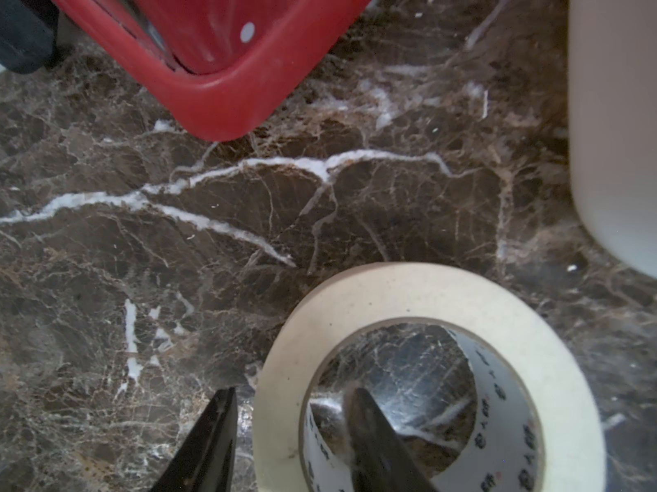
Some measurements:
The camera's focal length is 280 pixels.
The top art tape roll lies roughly 81 mm from the fingertips.
